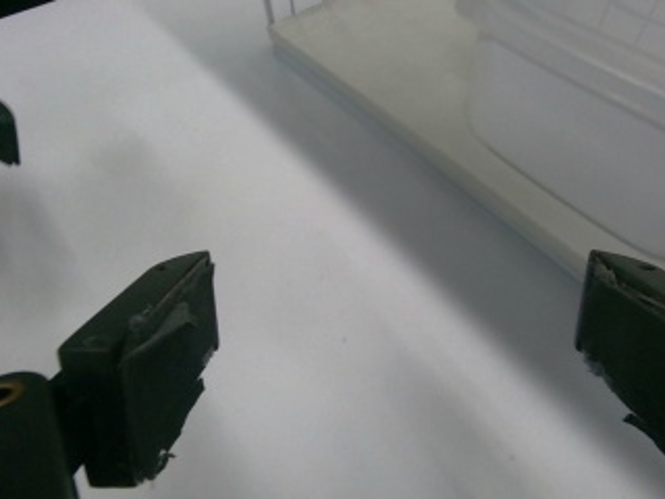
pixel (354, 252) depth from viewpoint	0.196 metres.
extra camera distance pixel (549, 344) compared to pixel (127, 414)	0.094 metres.
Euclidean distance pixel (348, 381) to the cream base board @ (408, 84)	0.157 metres.
